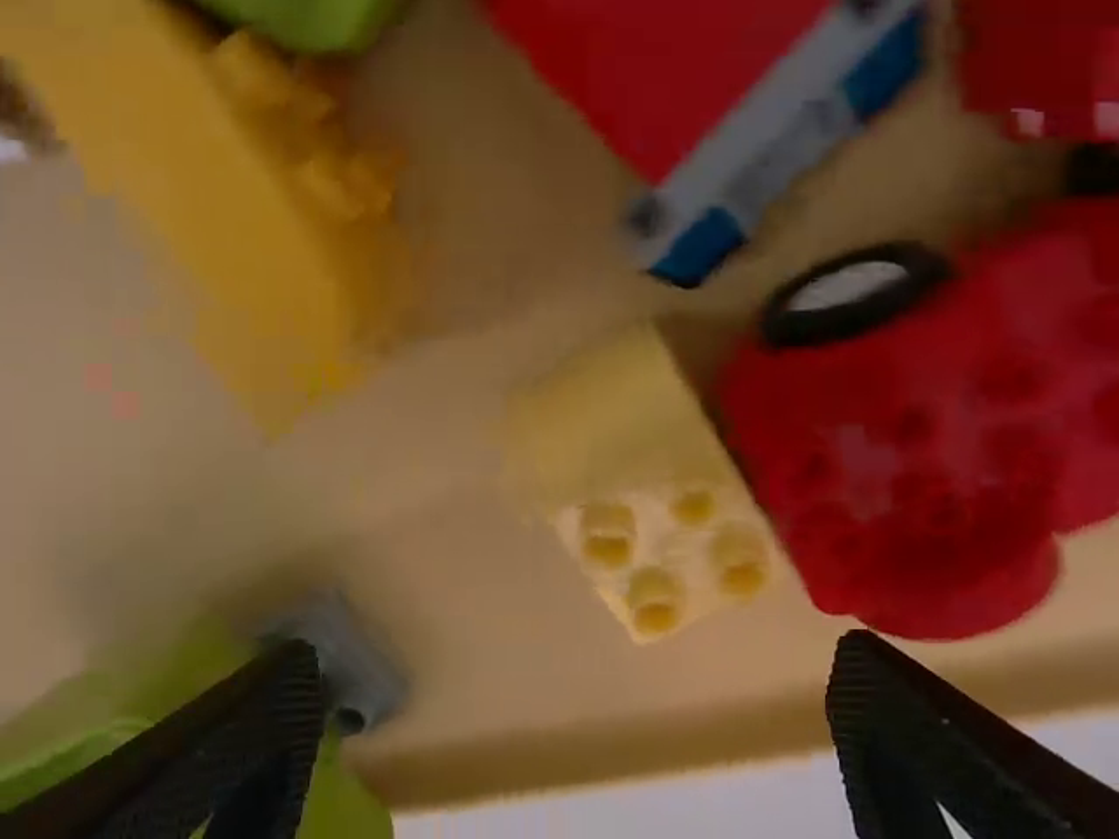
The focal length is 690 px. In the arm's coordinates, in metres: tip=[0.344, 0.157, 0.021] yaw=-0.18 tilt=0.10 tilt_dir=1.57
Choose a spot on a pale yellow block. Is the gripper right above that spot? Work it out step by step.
Pale yellow block: pixel (656, 507)
Where the gripper would land: (580, 567)
Offset right in the image ≈ 0.013 m
Offset up in the image ≈ 0.012 m
Image right, in the arm's axes = (cos(yaw), sin(yaw)) = (cos(-0.18), sin(-0.18)) = (0.984, -0.179)
Image up, in the arm's axes = (-sin(yaw), cos(yaw)) = (0.179, 0.984)
Move = offset right * image right + offset up * image up = 0.013 * (0.984, -0.179) + 0.012 * (0.179, 0.984) = (0.015, 0.009) m
Goal = tip + move = (0.344, 0.157) + (0.015, 0.009) = (0.359, 0.166) m
Length of the move = sqrt(0.015^2 + 0.009^2) = 0.017 m
Lined up (within 0.02 m)? 0.017 < 0.02, so yes
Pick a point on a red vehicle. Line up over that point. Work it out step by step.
Red vehicle: pixel (927, 439)
Where the gripper would land: (580, 567)
Offset right in the image ≈ 0.052 m
Offset up in the image ≈ 0.028 m
Image right, in the arm's axes = (cos(yaw), sin(yaw)) = (cos(-0.18), sin(-0.18)) = (0.984, -0.179)
Image up, in the arm's axes = (-sin(yaw), cos(yaw)) = (0.179, 0.984)
Move = offset right * image right + offset up * image up = 0.052 * (0.984, -0.179) + 0.028 * (0.179, 0.984) = (0.056, 0.018) m
Goal = tip + move = (0.344, 0.157) + (0.056, 0.018) = (0.400, 0.175) m
Length of the move = sqrt(0.056^2 + 0.018^2) = 0.059 m
Lined up to begin with (within 0.02 m)? 0.059 >= 0.02, so no
